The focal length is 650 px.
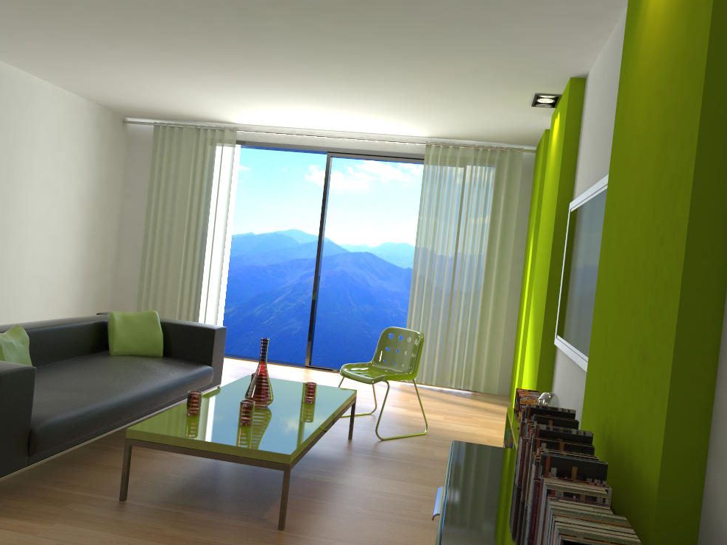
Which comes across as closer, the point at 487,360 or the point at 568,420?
the point at 568,420

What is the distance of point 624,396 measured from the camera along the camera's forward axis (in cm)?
200

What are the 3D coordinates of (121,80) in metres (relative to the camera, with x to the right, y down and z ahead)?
(-2.16, -1.71, 5.82)

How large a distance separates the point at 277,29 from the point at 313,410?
92.8 inches

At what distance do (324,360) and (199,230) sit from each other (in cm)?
664

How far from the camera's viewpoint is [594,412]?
95.7 inches

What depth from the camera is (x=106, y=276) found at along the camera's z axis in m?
7.51

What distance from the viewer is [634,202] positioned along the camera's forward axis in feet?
7.04

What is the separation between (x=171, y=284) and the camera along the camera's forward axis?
24.3ft

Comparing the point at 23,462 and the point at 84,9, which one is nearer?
the point at 23,462

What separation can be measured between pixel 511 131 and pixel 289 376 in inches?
129

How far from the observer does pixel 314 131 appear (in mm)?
7223

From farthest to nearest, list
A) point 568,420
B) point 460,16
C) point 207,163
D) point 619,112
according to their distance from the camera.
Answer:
point 207,163
point 460,16
point 619,112
point 568,420

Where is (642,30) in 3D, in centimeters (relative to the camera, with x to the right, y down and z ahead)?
(98, -85, 231)

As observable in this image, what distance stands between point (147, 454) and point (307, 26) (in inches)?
107

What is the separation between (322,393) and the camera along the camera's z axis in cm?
434

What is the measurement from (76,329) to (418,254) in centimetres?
362

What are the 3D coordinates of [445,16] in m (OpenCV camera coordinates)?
(0.45, -1.41, 3.59)

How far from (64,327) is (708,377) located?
158 inches

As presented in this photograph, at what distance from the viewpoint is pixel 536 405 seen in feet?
7.33

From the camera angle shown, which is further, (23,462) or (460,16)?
(460,16)

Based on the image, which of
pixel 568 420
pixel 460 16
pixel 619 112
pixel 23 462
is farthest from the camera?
pixel 460 16

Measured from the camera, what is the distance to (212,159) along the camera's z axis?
7.35 m
